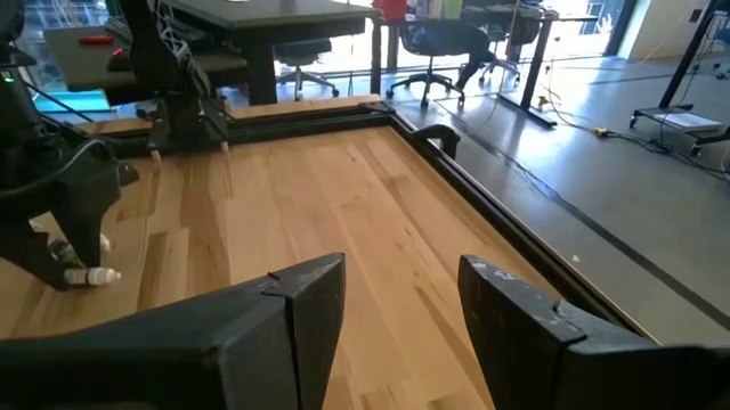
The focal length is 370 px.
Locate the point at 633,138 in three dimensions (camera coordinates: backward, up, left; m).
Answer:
(-2.792, 0.508, -1.992)

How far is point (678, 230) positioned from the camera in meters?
1.895

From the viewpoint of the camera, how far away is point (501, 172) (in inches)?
92.62

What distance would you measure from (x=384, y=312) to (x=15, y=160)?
0.339 meters

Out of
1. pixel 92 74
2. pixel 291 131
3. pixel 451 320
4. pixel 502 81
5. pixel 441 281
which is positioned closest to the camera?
pixel 451 320

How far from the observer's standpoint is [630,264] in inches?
66.00

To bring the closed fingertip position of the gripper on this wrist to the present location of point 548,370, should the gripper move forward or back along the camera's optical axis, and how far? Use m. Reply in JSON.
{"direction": "back", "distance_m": 0.046}

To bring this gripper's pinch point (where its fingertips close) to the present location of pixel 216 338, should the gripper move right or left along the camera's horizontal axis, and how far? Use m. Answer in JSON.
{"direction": "left", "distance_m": 0.029}

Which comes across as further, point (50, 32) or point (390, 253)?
point (50, 32)

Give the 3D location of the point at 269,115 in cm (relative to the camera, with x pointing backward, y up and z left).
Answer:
(-70.8, 17.2, 19.6)

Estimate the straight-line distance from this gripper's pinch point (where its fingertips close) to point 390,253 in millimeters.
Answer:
321

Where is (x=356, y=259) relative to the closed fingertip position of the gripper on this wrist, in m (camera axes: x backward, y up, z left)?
(-0.308, -0.042, 0.028)

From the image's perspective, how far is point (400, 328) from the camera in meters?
0.342

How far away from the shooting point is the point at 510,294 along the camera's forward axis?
0.254 feet

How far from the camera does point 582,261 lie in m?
1.684

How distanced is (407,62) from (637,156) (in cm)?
209.2

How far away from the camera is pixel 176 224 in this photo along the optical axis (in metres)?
0.458

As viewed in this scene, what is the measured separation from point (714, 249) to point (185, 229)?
231.4 centimetres

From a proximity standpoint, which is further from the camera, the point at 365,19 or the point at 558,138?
the point at 558,138

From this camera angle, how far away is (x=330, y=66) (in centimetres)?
347.7

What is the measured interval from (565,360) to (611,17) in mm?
5369

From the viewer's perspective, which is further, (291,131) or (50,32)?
(50,32)

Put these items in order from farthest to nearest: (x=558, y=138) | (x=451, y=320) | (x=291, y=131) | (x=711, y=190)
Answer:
(x=558, y=138) → (x=711, y=190) → (x=291, y=131) → (x=451, y=320)

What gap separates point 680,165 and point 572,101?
3.740 feet

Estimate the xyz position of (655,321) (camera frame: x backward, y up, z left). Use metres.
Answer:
(-1.418, -0.453, -1.097)

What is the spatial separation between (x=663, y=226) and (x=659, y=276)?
0.442 meters

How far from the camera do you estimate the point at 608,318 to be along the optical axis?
0.341 m
